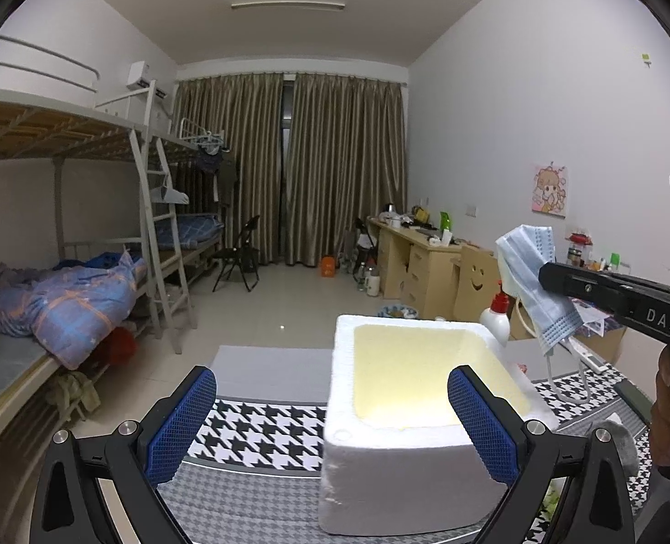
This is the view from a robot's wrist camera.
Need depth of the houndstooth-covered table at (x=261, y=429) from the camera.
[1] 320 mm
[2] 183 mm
1
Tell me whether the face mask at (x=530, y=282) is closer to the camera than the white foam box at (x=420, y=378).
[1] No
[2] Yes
2
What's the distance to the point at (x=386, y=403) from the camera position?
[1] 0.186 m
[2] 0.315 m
2
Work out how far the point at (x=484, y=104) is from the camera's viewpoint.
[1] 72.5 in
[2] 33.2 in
1
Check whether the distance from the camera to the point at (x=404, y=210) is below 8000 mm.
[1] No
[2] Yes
2
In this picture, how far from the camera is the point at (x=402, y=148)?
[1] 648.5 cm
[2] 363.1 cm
2
